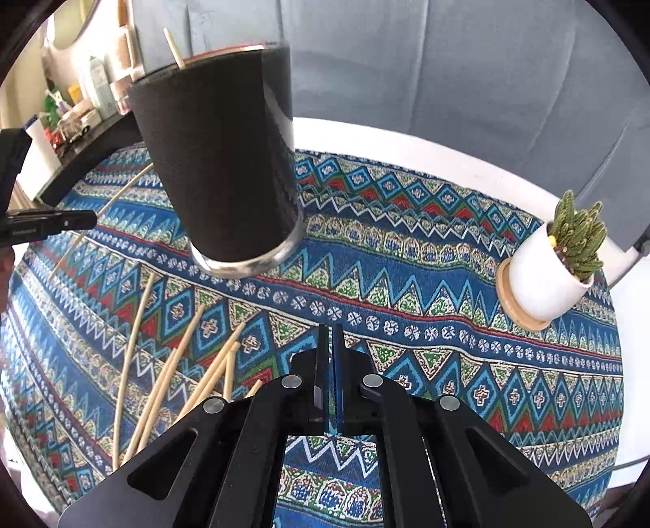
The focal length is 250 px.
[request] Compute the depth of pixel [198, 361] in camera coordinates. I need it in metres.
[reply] Approximately 0.159 metres.
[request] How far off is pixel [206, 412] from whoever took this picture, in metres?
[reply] Approximately 0.060 metres.
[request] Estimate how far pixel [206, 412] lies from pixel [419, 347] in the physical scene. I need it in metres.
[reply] Approximately 0.151 metres.
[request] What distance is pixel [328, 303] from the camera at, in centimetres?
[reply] Approximately 18.9 centimetres.
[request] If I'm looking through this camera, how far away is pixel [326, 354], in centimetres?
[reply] Approximately 9.7 centimetres.
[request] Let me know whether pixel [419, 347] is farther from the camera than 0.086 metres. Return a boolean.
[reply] True
